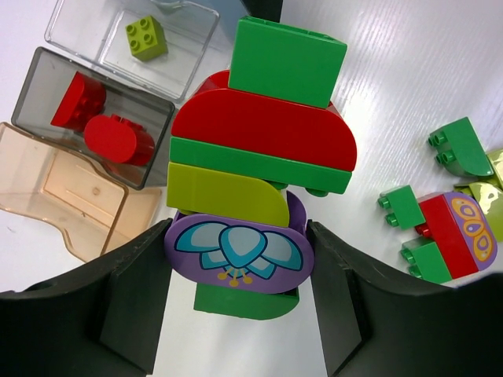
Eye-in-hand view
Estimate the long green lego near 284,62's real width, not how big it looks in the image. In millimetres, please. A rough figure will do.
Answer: Somewhere near 22 mm.
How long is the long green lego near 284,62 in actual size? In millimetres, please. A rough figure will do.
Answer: 33 mm or so.
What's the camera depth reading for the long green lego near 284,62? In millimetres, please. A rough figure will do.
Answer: Somewhere near 95 mm.
